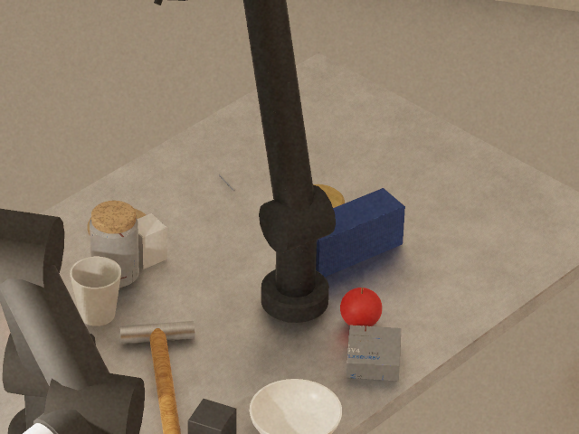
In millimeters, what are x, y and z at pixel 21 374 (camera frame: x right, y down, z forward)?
(-363, 214, 3148)

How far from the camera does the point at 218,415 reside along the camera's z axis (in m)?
3.265

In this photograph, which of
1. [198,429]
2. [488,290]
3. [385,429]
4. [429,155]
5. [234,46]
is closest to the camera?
[198,429]

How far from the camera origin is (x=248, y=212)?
12.212ft

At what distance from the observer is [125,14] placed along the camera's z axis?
576.2cm

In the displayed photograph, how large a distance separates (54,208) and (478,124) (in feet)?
6.236

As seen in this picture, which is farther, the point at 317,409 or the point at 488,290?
the point at 488,290

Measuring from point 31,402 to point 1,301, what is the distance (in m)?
0.256

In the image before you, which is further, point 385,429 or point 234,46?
point 234,46

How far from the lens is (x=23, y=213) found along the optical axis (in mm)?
2907

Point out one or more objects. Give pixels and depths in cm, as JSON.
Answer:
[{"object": "box", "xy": [374, 353], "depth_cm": 341.0}, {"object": "block", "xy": [151, 240], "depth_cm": 357.7}]

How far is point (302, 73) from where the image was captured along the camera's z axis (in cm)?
403.7

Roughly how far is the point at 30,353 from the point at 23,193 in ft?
6.937

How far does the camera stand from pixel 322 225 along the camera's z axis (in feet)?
11.245

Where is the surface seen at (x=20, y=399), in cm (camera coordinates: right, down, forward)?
(-38.9, 26.3, 336.0)

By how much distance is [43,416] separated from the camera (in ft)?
9.452

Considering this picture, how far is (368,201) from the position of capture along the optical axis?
3625 millimetres

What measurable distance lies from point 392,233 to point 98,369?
85.2 centimetres
